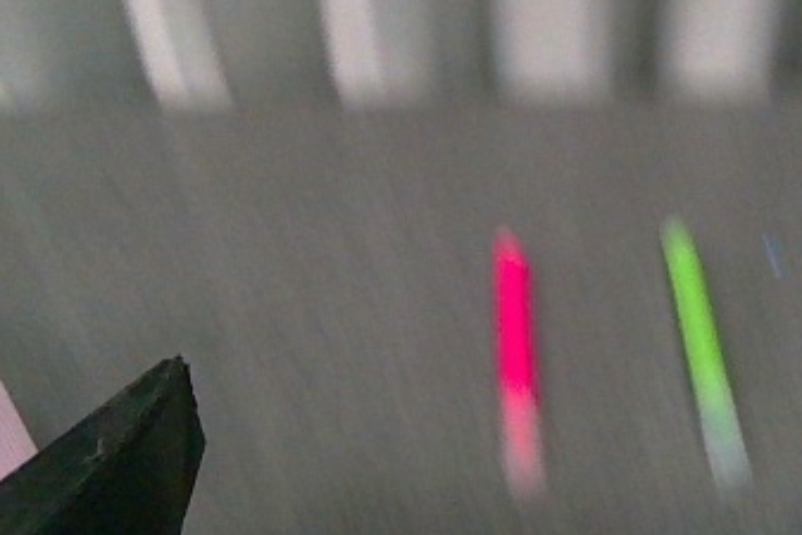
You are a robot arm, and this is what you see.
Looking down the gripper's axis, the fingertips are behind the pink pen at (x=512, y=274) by 12.4in.
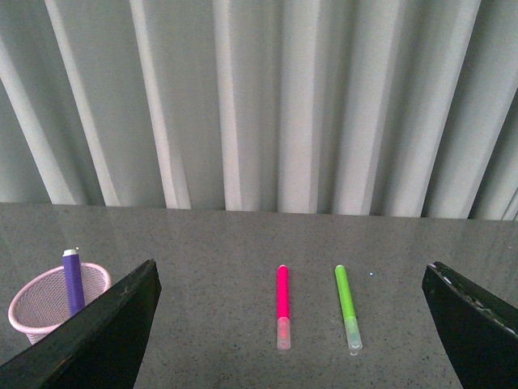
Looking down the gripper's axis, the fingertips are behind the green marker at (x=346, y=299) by 9.1in.
